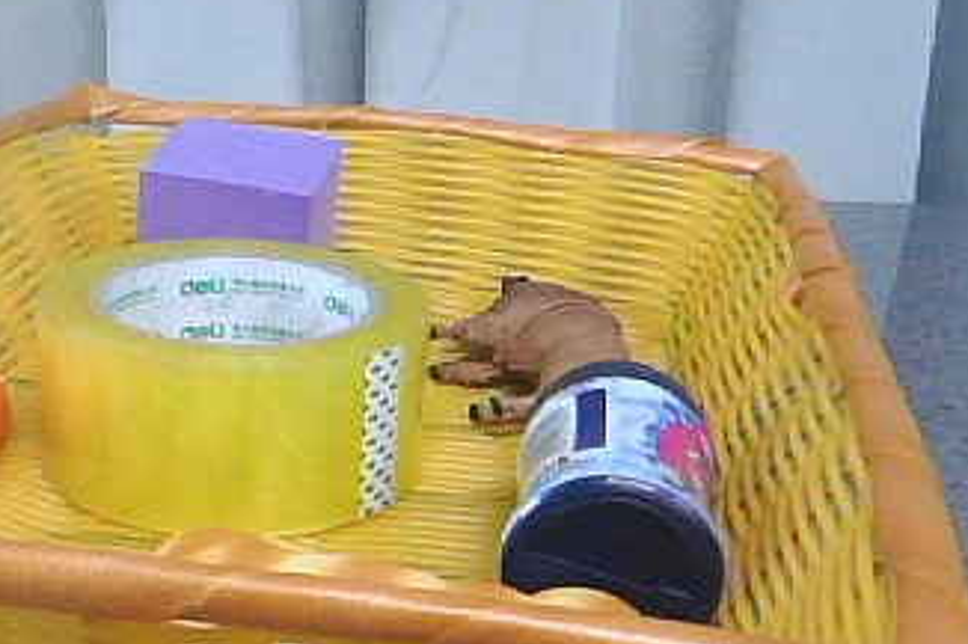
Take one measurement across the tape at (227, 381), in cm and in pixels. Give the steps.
Physical size: about 10.1 cm
Opposite edges: (40, 387), (420, 387)
Size in the image = 420 - 40 = 380 px
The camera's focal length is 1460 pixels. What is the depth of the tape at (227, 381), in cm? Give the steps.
Depth = focal length * physical size / size in the image = 1460 * 10.1 / 380 = 38.8 cm
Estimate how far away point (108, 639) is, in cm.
23.4
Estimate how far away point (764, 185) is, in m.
0.535
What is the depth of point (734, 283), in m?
0.489
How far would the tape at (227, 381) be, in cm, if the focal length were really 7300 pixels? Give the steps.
Depth = focal length * physical size / size in the image = 7300 * 10.1 / 380 = 194.0 cm
